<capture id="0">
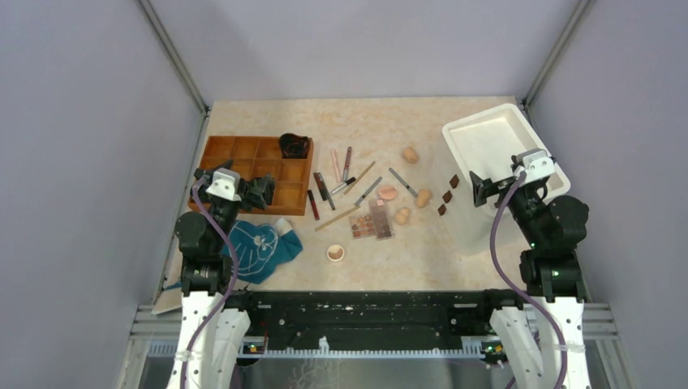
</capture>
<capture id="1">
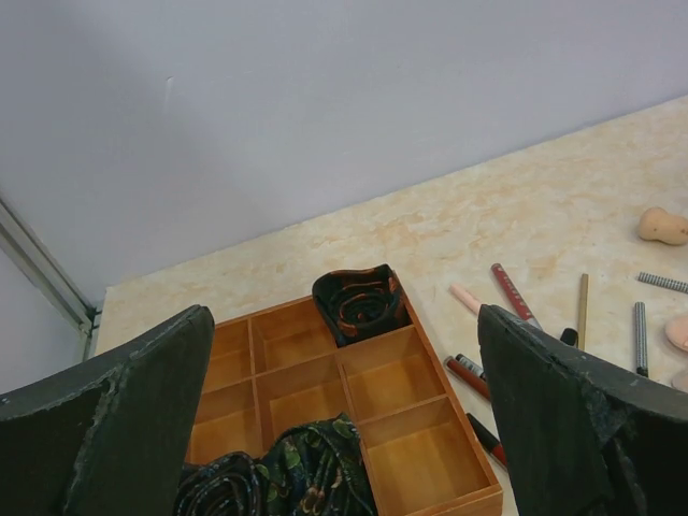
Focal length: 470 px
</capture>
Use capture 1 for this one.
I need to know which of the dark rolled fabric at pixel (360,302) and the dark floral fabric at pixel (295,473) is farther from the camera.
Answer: the dark rolled fabric
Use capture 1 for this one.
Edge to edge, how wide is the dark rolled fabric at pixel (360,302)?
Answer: 3.3 inches
